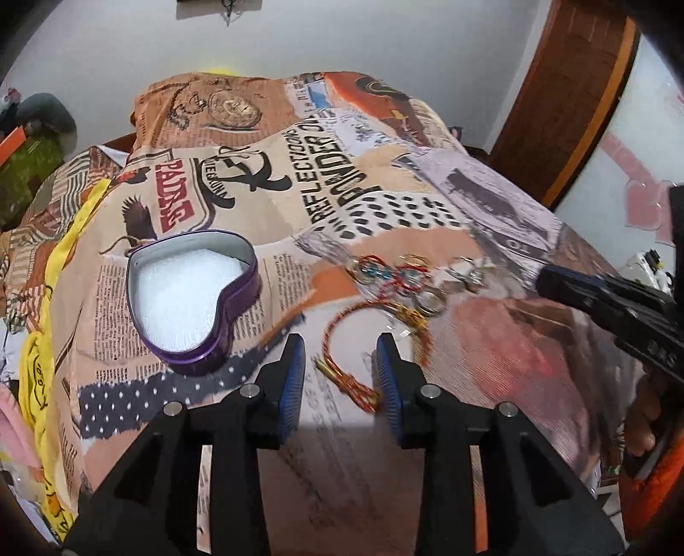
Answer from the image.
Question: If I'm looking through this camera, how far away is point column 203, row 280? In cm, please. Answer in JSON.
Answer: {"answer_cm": 16.4}

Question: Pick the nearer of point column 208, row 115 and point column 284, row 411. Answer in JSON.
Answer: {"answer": "point column 284, row 411"}

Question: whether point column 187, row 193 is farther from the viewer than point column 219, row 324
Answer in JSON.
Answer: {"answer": true}

